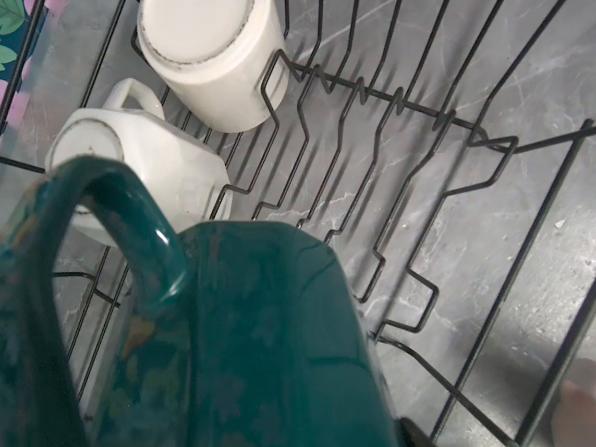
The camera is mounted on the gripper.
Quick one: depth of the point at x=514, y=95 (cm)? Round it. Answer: Roughly 28 centimeters
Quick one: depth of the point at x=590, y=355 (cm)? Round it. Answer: Roughly 26 centimeters
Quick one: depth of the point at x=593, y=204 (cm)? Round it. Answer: Roughly 27 centimeters
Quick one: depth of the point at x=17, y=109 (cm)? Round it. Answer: Roughly 34 centimeters
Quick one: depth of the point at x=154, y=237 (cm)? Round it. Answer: Roughly 8 centimeters
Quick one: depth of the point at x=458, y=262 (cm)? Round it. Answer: Roughly 27 centimeters
